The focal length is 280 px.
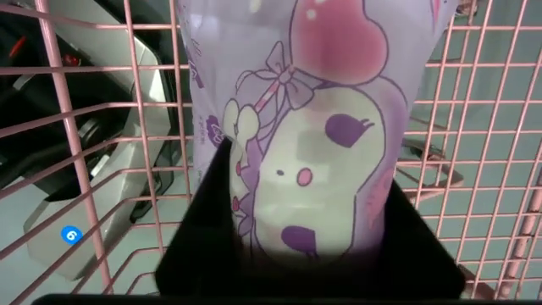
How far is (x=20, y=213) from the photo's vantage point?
28.47 inches

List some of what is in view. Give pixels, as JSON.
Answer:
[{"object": "pack", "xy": [313, 127]}]

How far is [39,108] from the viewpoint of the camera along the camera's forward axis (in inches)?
22.71

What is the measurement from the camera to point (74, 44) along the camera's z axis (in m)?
0.55

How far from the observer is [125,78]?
0.57 metres

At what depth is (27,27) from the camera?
1.766 feet

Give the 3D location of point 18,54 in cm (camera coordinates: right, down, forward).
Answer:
(-51.5, -20.6, 56.2)

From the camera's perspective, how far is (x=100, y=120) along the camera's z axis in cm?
62.2

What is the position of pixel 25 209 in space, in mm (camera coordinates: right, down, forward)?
(-639, 143, 721)

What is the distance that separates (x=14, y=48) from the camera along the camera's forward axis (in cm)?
55.6

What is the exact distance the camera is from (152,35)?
608 millimetres
